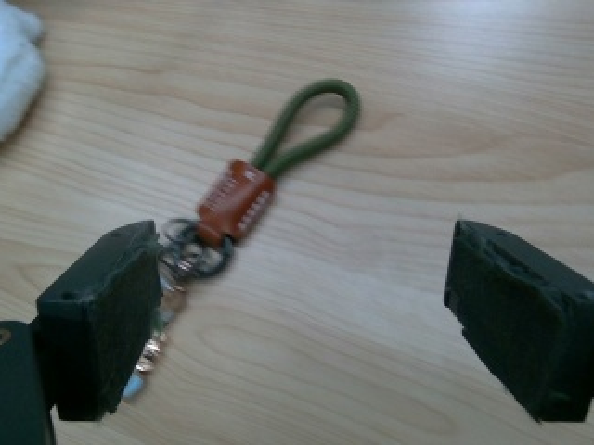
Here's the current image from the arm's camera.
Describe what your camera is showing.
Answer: A keychain with a green cord loop, a brown leather-look section, metal rings and a beaded charm lies on a light wood-grain surface between two dark gripper jaws, with part of a soft white item at the upper left.
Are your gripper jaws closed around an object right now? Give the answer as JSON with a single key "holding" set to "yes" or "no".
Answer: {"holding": "no"}
The spot at (x=518, y=262) from the keychain at (x=240, y=199), distance?
Answer: Around 0.124 metres.
Can you tell how far the keychain at (x=240, y=199) is from the camera?
Answer: The keychain at (x=240, y=199) sits about 0.180 metres away.
Please tell me whether the spot at (x=199, y=47) or the spot at (x=236, y=345) is farther from the camera.
Answer: I'd go with the spot at (x=199, y=47).
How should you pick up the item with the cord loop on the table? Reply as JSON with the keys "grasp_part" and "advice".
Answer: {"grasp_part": "brown leather-look section", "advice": "Close the jaws across the brown section and lift gently, letting the rings and beads hang freely."}
